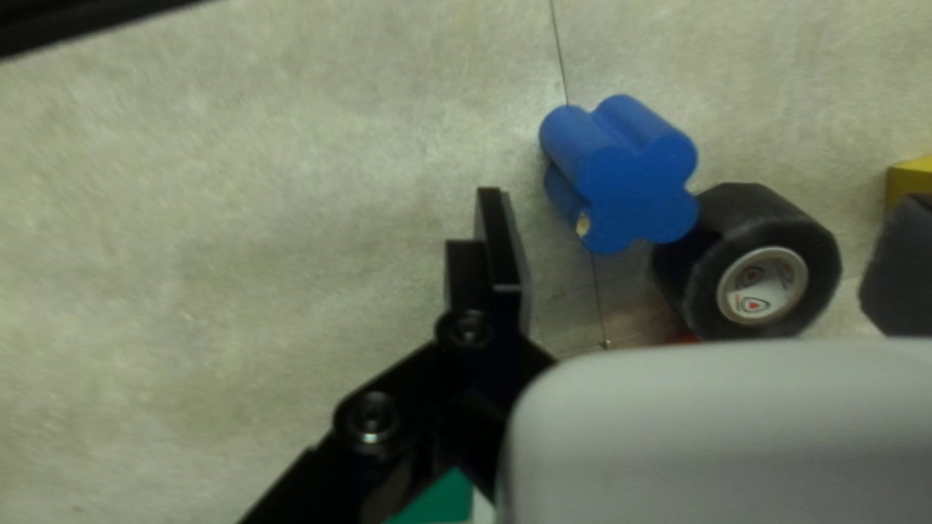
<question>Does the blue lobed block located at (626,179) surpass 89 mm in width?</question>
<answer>no</answer>
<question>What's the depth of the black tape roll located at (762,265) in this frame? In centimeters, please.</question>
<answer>22.7 cm, roughly.</answer>
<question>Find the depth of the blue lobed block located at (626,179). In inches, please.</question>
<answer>About 7.6 in.</answer>
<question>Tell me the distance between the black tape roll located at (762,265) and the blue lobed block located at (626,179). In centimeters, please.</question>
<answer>Roughly 7.3 cm.</answer>
